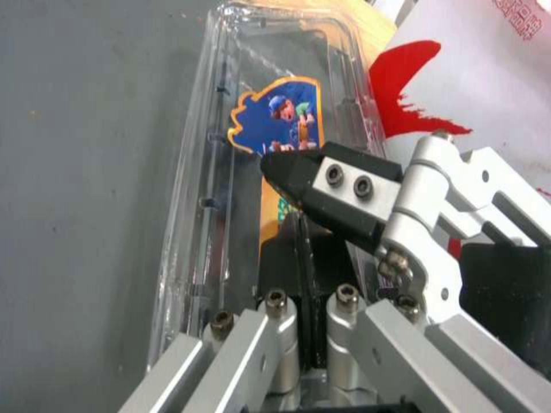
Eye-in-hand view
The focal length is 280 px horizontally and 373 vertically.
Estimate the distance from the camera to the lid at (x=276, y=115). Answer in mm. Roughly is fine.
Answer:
roughly 184 mm
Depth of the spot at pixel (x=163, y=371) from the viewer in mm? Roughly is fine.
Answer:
roughly 79 mm
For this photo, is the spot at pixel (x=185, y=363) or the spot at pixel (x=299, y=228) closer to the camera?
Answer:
the spot at pixel (x=185, y=363)
